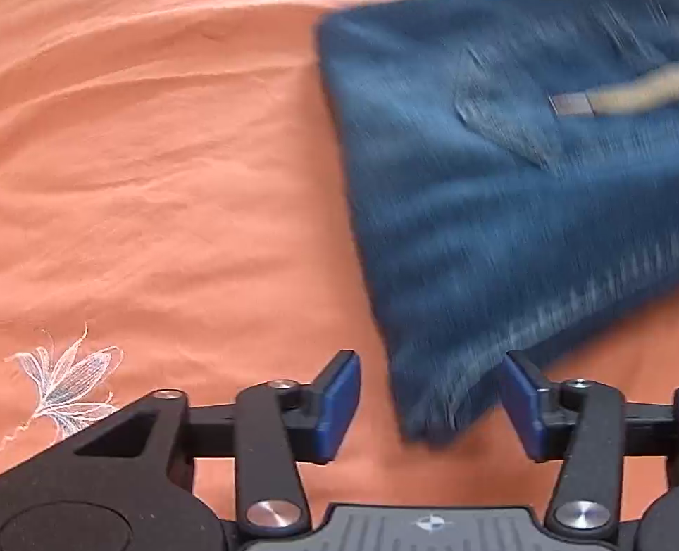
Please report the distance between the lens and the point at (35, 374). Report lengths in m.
0.246m.

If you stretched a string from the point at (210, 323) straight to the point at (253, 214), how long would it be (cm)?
6.9cm.

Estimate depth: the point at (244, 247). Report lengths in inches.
11.1in.

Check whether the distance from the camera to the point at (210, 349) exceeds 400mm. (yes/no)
No.

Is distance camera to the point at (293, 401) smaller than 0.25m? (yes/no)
Yes.

